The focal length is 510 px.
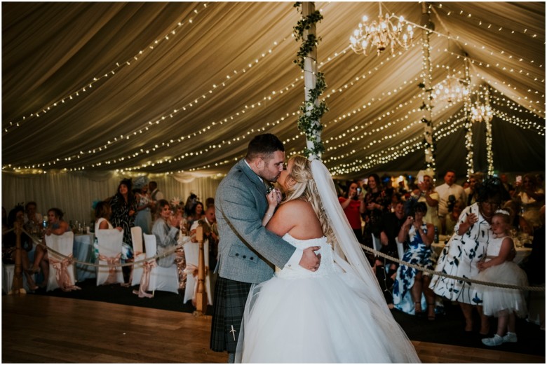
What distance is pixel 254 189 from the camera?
8.87 ft

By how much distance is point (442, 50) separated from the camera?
9477 millimetres

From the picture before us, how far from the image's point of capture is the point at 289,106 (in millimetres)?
8211

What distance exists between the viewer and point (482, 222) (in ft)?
14.4

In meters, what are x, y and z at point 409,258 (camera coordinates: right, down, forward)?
(1.38, 0.77, 5.11)

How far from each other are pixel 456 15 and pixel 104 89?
15.5ft

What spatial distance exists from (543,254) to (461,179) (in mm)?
15521

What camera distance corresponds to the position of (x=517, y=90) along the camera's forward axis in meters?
9.46

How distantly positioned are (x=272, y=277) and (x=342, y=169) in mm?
14615

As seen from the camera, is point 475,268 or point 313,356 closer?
point 313,356

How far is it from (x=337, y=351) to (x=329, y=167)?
12935 mm

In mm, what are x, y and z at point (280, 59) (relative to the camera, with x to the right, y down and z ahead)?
(85, -1576, 6449)

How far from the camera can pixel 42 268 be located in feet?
23.1

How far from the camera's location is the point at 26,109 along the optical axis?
6.18 m

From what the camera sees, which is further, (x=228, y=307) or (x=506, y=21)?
(x=506, y=21)

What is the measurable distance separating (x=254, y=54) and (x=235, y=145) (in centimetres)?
416

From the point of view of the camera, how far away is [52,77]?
539 centimetres

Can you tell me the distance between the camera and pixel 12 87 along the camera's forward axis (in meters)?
5.47

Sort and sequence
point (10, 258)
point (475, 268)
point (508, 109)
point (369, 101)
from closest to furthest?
point (475, 268)
point (10, 258)
point (369, 101)
point (508, 109)

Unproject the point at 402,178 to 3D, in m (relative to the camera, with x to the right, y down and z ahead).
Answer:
(4.49, -0.12, 17.61)

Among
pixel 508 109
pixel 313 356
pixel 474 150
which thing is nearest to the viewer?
pixel 313 356

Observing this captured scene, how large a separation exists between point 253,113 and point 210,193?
8.29 metres

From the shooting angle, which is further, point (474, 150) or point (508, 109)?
point (474, 150)
